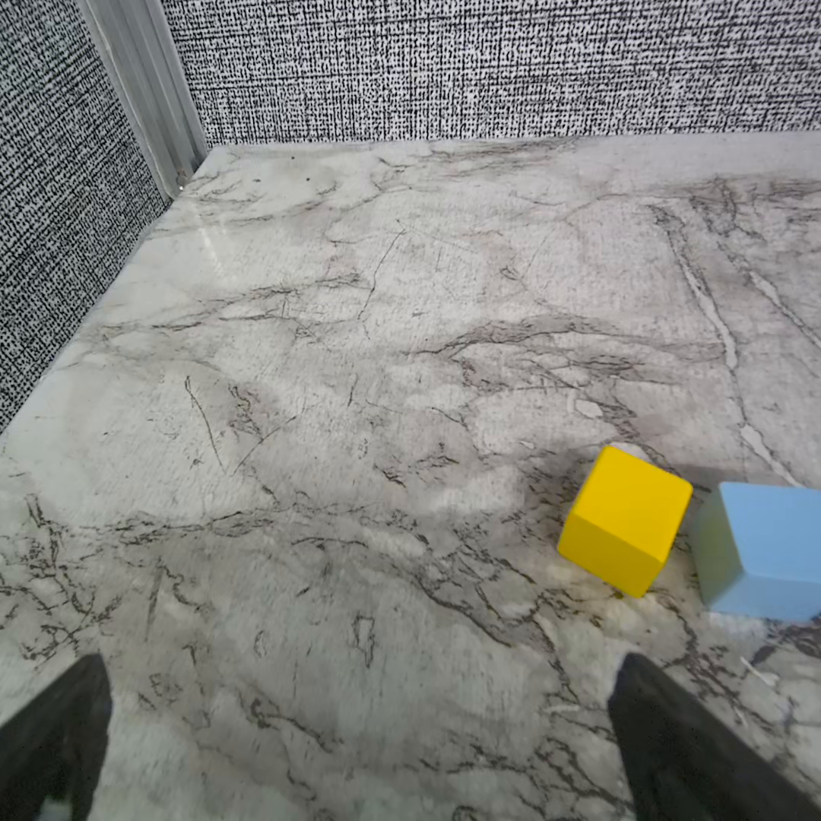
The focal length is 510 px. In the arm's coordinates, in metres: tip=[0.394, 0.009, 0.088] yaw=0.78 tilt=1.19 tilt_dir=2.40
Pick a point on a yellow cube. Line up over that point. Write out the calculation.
Yellow cube: at (625, 519)
Where the gripper would land: (382, 751)
Offset right in the picture ≈ 0.081 m
Offset up in the picture ≈ 0.053 m
Picture right, in the arm's axes = (cos(yaw), sin(yaw)) = (cos(0.78), sin(0.78)) = (0.711, 0.703)
Picture up, in the arm's axes = (-sin(yaw), cos(yaw)) = (-0.703, 0.711)
Move = offset right · picture right + offset up · picture up = 0.081 · (0.711, 0.703) + 0.053 · (-0.703, 0.711) = (0.020, 0.095) m
New position = tip + move = (0.394, 0.009) + (0.020, 0.095) = (0.414, 0.104) m
Distance to move = √(0.020² + 0.095²) = 0.097 m
Already lined up (within 0.02 m)? 0.097 ≥ 0.02, so no
